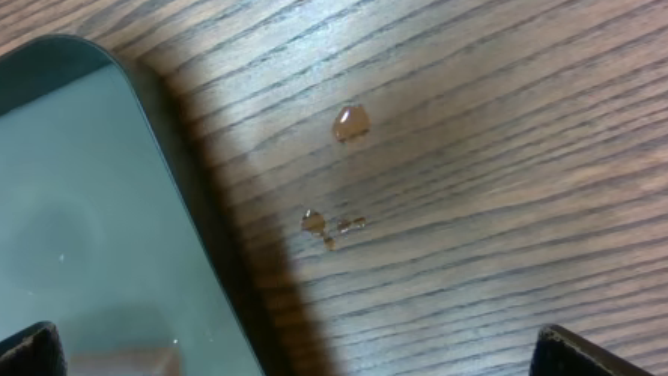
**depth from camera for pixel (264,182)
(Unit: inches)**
roughly 7.5 inches

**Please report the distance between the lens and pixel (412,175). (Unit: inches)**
roughly 7.4 inches

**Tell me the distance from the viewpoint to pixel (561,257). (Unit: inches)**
roughly 7.6 inches

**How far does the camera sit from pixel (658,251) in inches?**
roughly 7.5 inches

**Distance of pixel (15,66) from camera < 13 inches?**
yes

